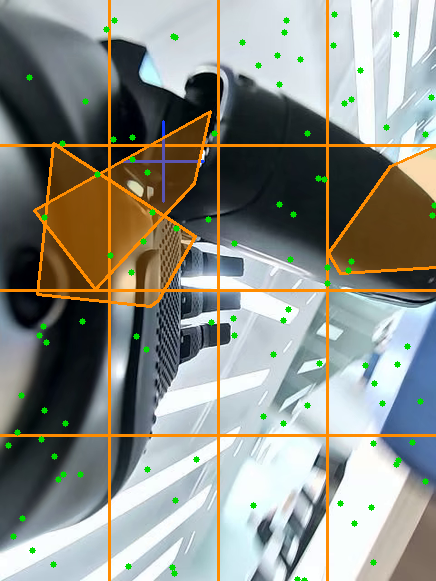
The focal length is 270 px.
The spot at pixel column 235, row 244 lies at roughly 6.9 cm from the camera.
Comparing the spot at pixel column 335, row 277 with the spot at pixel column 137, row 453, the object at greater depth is the spot at pixel column 335, row 277.
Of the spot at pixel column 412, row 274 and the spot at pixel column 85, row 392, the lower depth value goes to the spot at pixel column 85, row 392.
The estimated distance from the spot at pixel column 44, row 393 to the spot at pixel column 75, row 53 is 5.4 cm.
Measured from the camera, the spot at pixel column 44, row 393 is 4.2 cm away.
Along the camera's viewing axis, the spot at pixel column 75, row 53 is 4.3 cm out.
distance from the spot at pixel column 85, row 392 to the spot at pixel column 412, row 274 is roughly 9.4 cm
